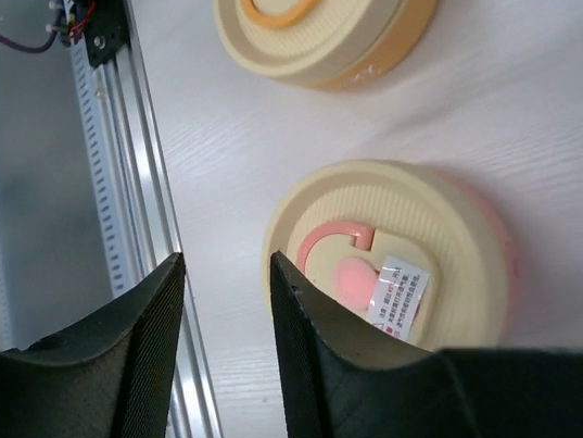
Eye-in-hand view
Operator: Fingertips to the round cream lid at [302, 4], what's the distance? No need to be exact.
Robot: approximately 14 cm
Operator: Estimate the left/right move needed to align the gripper with the small printed label at [401, 286]. No need to be exact.
Robot: 7 cm right
Operator: distance camera the small printed label at [401, 286]
No need to be exact.
Robot: approximately 18 cm
